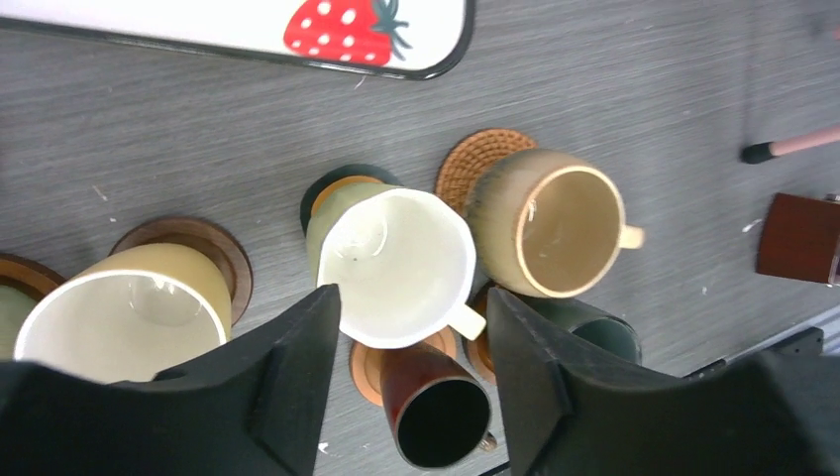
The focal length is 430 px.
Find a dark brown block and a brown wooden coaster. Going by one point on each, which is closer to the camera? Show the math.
Dark brown block: pixel (800, 235), depth ≈ 44.5 cm
Brown wooden coaster: pixel (196, 233), depth ≈ 27.9 cm
Depths: 27.9 < 44.5
Closer to the camera: brown wooden coaster
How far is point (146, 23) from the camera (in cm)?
25.0
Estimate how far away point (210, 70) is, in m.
0.27
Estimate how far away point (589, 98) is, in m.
0.37
